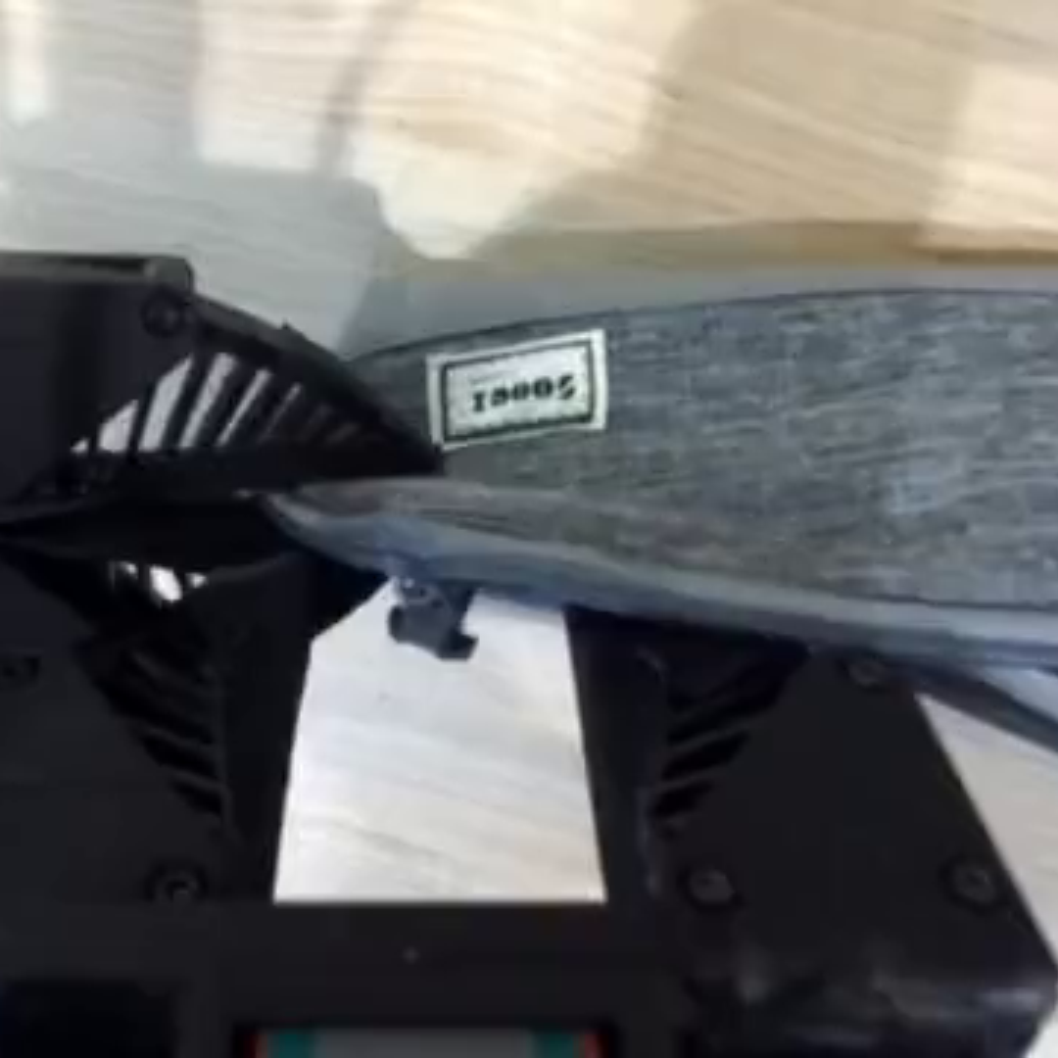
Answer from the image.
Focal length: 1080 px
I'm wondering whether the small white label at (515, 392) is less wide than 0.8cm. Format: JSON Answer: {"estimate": false}
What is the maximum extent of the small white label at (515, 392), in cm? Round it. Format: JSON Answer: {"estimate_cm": 4}
